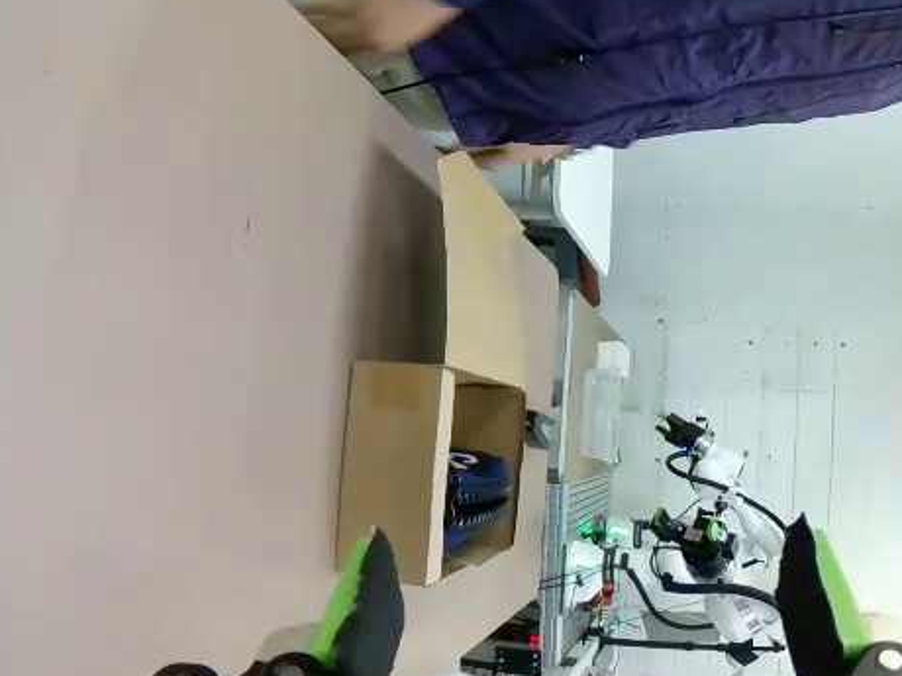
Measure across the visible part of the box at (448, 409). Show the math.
Physical span: about 38.3 cm
Endpoints: (434, 582), (469, 158)
Span in pixels = sqrt((469 - 434)^2 + (582 - 158)^2) = 425 px
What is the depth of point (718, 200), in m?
3.423
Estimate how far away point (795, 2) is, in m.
0.577
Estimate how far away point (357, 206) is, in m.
0.588
